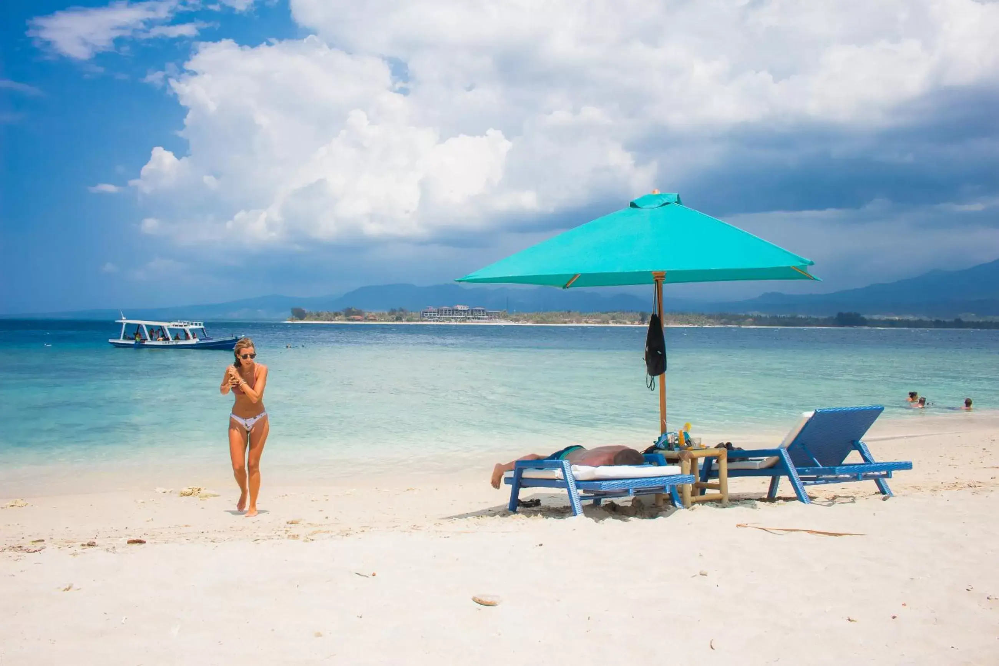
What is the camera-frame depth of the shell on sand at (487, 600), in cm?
344.7
